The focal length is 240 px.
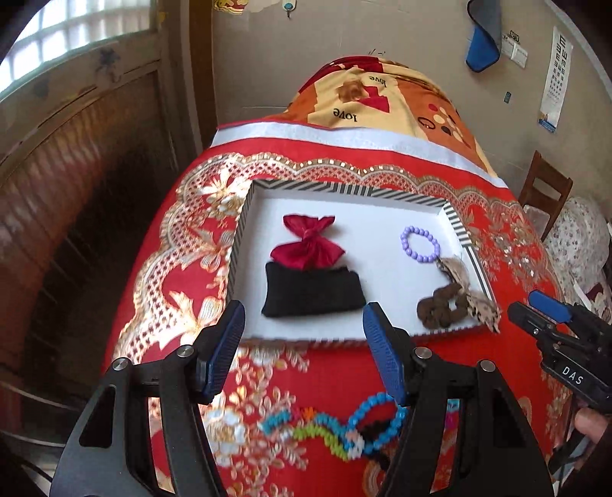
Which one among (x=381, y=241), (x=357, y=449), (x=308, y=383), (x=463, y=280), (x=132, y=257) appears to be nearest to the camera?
(x=357, y=449)

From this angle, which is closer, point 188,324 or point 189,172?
point 188,324

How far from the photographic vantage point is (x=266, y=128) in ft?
1.268

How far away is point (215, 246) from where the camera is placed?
291 mm

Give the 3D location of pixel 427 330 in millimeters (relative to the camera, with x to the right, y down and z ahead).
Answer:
(145, 93, 236)

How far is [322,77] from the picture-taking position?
502 millimetres

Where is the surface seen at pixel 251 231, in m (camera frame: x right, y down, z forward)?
(-0.066, -0.025, 0.301)

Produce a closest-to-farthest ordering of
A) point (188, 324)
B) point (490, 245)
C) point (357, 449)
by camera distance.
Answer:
point (357, 449)
point (188, 324)
point (490, 245)

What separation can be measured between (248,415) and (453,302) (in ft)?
0.874

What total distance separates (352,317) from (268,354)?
9.7 centimetres

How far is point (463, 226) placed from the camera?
0.306m

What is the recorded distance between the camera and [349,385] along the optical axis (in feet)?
0.658

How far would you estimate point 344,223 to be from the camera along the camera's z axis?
33.1cm

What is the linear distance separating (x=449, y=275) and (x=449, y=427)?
0.196 meters

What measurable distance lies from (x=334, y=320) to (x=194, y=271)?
0.568 ft

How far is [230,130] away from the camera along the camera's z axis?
0.400 m

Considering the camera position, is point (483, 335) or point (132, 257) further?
point (132, 257)

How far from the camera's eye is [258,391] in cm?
19.1

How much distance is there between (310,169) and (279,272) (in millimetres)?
210

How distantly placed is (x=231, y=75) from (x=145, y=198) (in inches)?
17.55

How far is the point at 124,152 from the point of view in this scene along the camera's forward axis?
330 mm

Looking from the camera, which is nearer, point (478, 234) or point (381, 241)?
point (381, 241)

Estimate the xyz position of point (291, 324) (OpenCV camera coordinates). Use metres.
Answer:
(-0.012, 0.076, 0.234)
